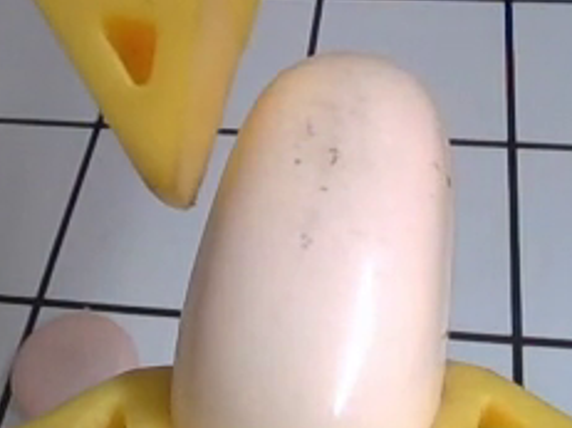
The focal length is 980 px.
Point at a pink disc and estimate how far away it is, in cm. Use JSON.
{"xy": [75, 352], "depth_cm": 38.1}
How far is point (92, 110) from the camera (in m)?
0.494
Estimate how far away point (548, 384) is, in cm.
37.2
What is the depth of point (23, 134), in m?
0.488
